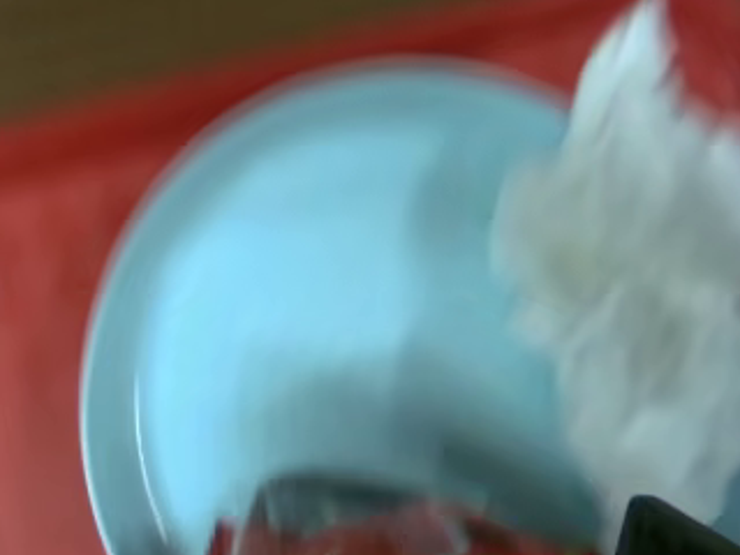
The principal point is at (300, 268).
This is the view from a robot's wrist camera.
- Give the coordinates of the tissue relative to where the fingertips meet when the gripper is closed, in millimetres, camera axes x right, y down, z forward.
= 90, -45, 87
